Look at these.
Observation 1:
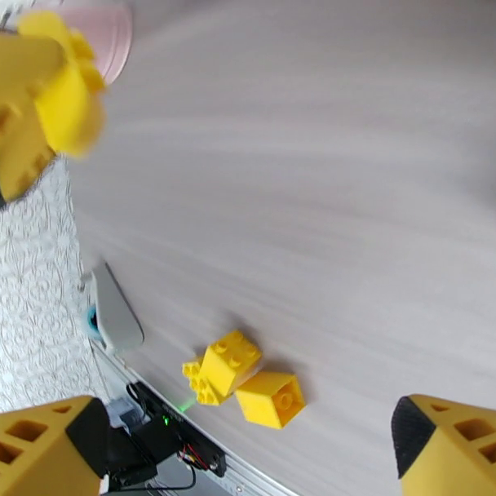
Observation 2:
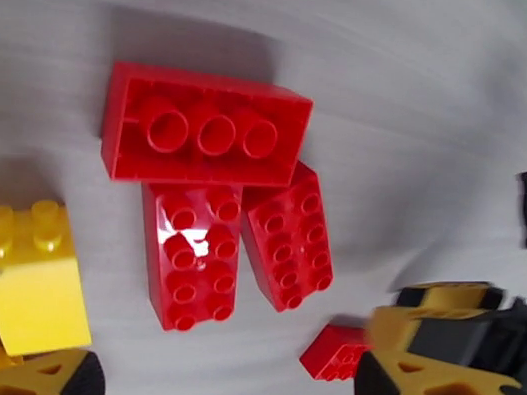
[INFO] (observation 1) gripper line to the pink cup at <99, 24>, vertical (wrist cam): 16.4 cm up
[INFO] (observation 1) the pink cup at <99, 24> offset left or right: 14.6 cm to the left
